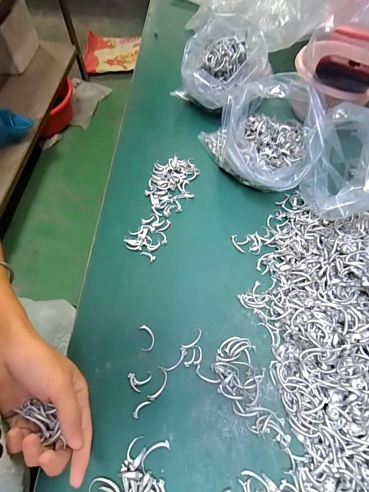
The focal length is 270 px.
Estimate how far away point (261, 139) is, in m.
0.333
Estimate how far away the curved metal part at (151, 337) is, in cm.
30.2
